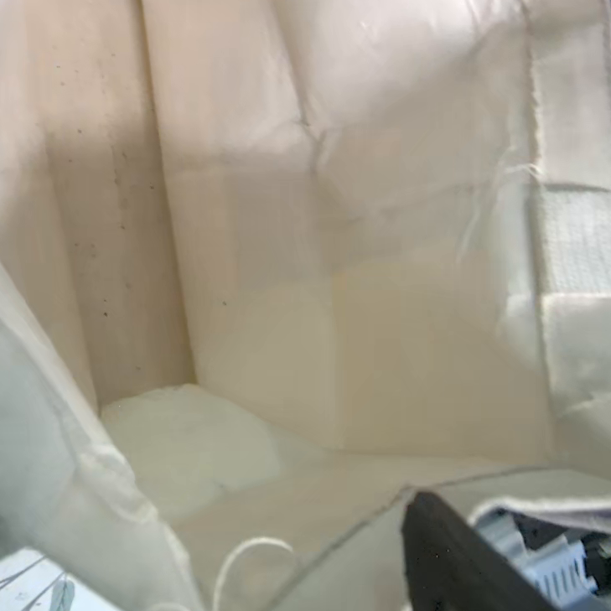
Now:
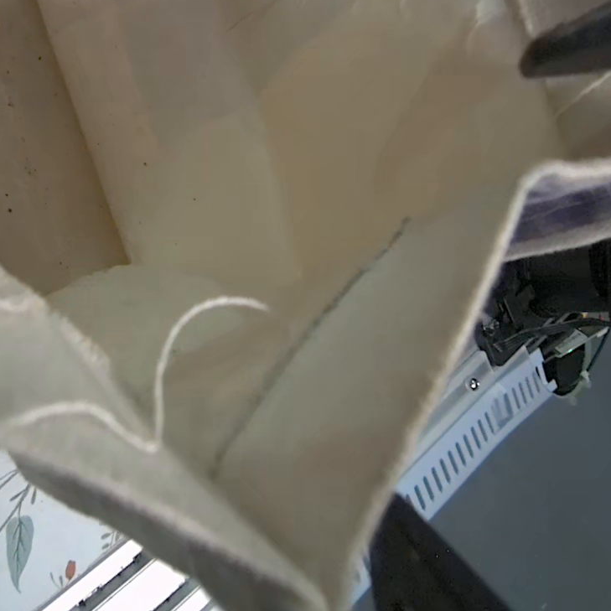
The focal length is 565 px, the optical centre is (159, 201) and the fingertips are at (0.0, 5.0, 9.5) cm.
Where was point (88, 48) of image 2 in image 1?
[194, 195]
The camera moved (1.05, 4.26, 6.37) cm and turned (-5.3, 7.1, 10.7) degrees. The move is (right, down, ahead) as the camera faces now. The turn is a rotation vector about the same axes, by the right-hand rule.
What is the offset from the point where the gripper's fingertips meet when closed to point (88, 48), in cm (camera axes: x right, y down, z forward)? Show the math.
In image 1: (194, 195)
Lens distortion: small, but non-square pixels can throw off triangulation
Estimated depth ~ 31.4 cm
Right of the camera ~ -4.0 cm
Down from the camera ~ -8.0 cm
From the fingertips = (right, down, depth) - fingertips = (-4.0, -8.0, 31.4) - (0.0, 5.0, 9.5) = (-4.0, -13.0, 21.9) cm
Is that point where the fingertips would close? no
